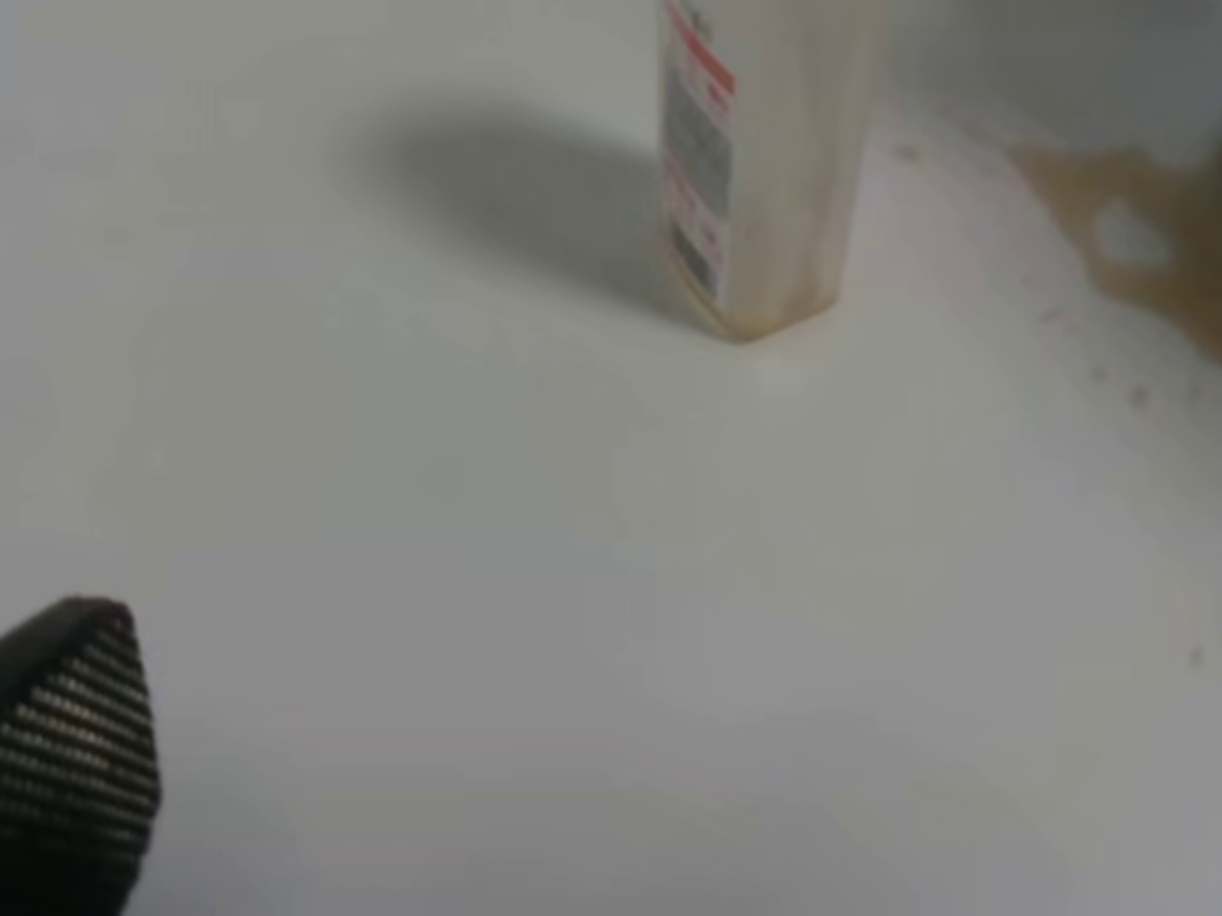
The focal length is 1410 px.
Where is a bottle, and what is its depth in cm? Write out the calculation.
Pixel: (766, 68)
Endpoints: (659, 71), (870, 71)
Size in the image = 870 - 659 = 211 px
Physical size ≈ 4.9 cm
Depth = focal length × physical size / size in the image = 1410 × 4.9 / 211 = 32.7 cm
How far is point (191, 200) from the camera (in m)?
0.428
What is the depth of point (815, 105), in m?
0.322
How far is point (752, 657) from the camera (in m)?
0.330
